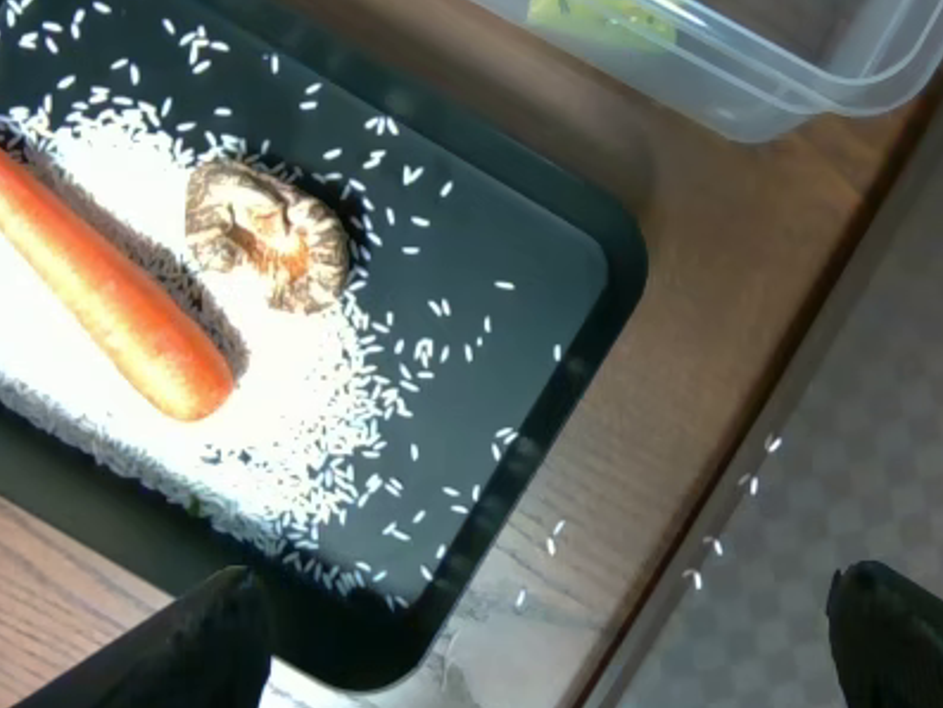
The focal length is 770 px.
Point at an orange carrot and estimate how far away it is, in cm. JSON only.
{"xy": [162, 352], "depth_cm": 26.1}
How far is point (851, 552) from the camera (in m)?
0.292
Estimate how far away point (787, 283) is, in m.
0.293
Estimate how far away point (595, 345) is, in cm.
29.0
